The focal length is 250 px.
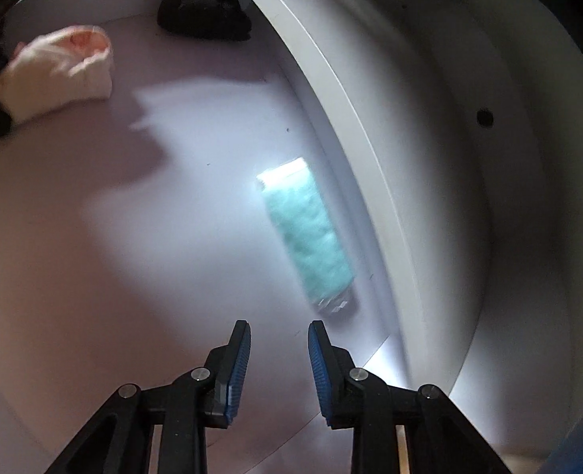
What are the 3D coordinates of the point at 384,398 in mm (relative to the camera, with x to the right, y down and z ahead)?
(30, 50, 62)

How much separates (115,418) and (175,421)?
0.023 metres

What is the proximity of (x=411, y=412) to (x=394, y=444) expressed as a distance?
2.0 centimetres

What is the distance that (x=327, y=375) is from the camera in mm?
78

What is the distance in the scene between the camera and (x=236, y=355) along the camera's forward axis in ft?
0.283

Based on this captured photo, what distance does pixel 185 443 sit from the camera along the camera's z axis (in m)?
0.041

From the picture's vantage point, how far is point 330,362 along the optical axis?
8.3cm

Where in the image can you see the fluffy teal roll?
(312, 231)

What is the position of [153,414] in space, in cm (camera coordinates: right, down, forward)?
(-4.5, 5.8, 5.6)

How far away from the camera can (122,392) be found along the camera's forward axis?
0.185ft

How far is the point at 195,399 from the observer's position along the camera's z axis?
0.197 feet

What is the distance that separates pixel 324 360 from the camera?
0.085 meters

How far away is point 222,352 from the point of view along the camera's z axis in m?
0.089

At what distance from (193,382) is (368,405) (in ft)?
0.192

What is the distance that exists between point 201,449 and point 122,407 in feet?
0.101
